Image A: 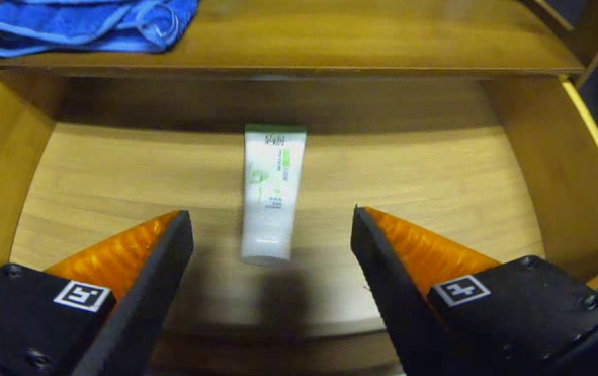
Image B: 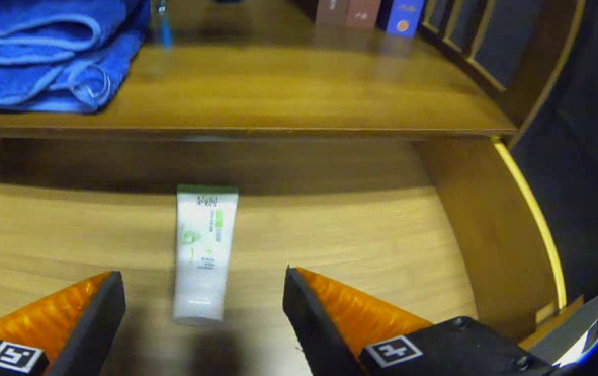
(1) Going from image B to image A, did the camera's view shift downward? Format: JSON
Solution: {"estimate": "yes"}
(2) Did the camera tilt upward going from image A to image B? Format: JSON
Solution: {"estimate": "yes"}
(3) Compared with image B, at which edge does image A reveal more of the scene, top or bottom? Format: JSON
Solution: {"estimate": "bottom"}
